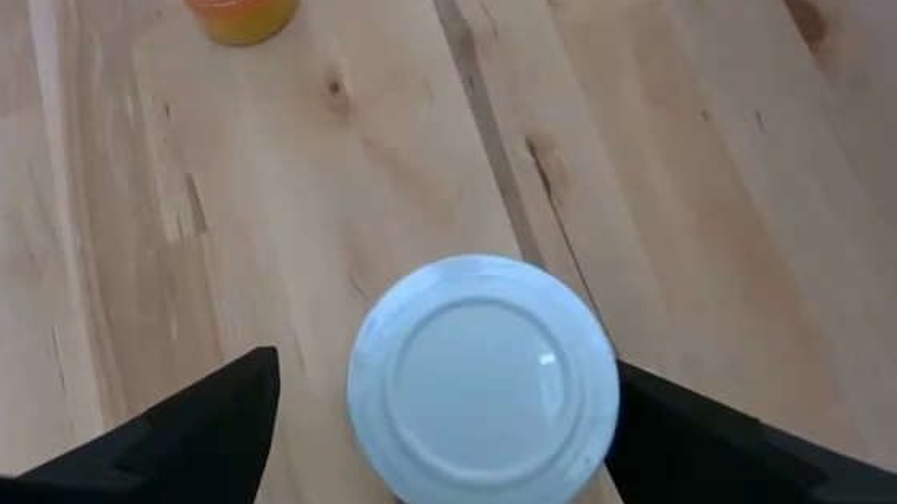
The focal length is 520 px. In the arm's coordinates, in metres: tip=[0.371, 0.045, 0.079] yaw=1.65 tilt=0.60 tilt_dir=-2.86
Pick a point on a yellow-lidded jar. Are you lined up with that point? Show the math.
Yellow-lidded jar: at (244, 18)
Where the gripper would land if lowered straight down: (436, 373)
Offset right in the picture ≈ -0.079 m
Offset up in the picture ≈ 0.147 m
Picture right, in the arm's axes = (cos(yaw), sin(yaw)) = (cos(1.65), sin(1.65)) = (-0.079, 0.997)
Picture up, in the arm's axes = (-sin(yaw), cos(yaw)) = (-0.997, -0.079)
Move = offset right × picture right + offset up × picture up = -0.079 × (-0.079, 0.997) + 0.147 × (-0.997, -0.079) = (-0.140, -0.090) m
Target = tip + move = (0.371, 0.045) + (-0.140, -0.090) = (0.231, -0.045) m
Length of the move = √((-0.140)² + (-0.090)²) = 0.166 m
Lined up (within 0.02 m)? 0.166 ≥ 0.02, so no
